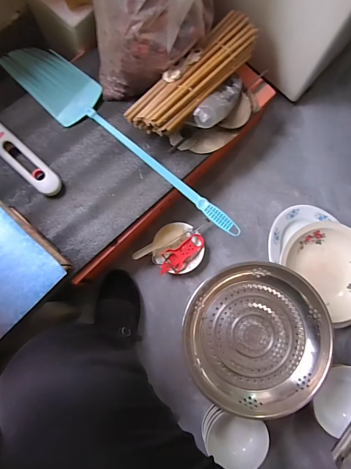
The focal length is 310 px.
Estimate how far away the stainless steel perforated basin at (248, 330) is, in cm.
60.6
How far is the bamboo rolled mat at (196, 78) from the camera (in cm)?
61.1
